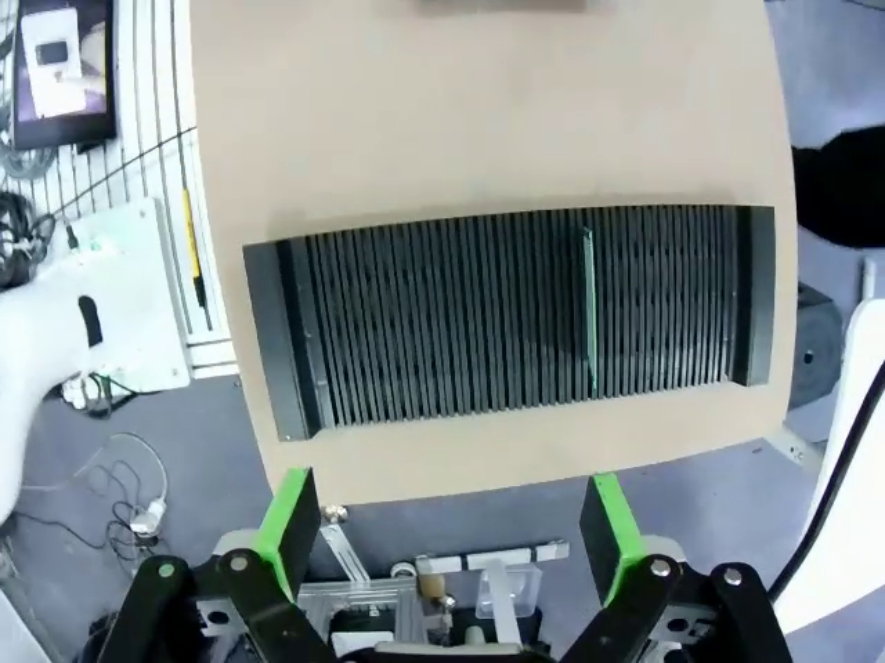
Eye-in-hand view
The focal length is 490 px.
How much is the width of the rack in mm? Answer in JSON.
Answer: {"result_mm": 177}
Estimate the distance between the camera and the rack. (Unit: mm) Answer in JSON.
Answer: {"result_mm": 428}
